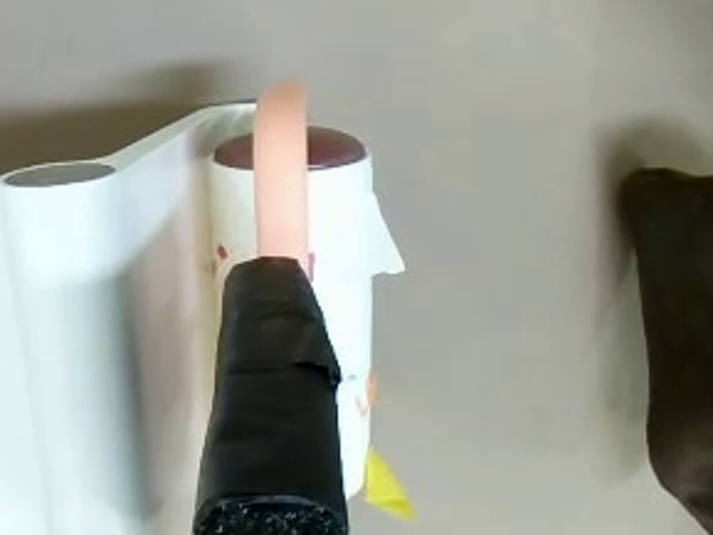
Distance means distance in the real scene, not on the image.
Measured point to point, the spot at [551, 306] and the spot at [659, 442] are 7.1 centimeters apart.
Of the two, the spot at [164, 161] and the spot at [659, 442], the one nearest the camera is the spot at [164, 161].
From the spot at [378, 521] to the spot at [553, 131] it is 16.4 centimeters.
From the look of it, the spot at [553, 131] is 33.5 centimeters from the camera.
